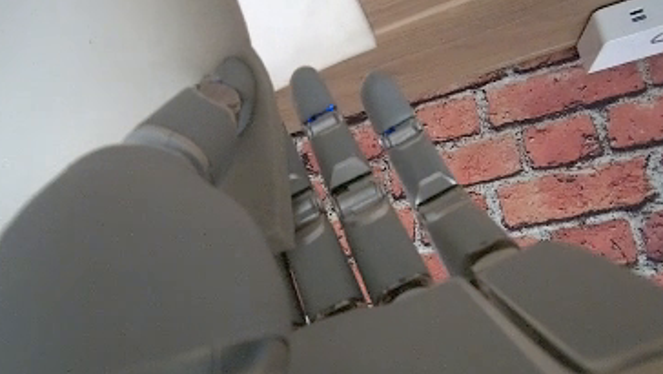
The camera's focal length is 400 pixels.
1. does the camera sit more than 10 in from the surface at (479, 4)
Yes
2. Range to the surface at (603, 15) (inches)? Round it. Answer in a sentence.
The surface at (603, 15) appears at a camera distance of 22 in.
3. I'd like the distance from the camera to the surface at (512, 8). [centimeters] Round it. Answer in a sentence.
The surface at (512, 8) lies at roughly 52 cm from the camera.
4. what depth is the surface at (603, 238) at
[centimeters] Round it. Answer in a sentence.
The surface at (603, 238) has a depth from the camera of 56 cm.
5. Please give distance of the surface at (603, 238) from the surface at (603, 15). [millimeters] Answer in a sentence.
A string stretched from the surface at (603, 238) to the surface at (603, 15) would measure 250 mm.
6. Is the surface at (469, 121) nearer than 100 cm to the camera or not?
Yes
